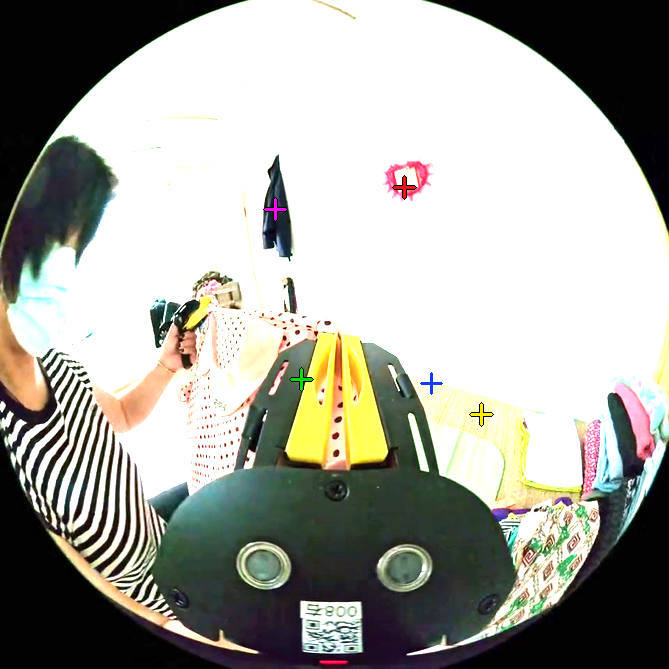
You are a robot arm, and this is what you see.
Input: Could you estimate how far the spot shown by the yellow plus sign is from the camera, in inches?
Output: 26.2
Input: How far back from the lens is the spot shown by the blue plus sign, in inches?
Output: 36.3
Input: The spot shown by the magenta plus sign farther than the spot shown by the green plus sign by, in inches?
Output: 45.4
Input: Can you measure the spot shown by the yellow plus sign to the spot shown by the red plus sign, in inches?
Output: 42.8
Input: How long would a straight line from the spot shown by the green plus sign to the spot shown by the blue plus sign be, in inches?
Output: 39.8
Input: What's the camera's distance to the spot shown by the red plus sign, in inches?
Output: 28.4
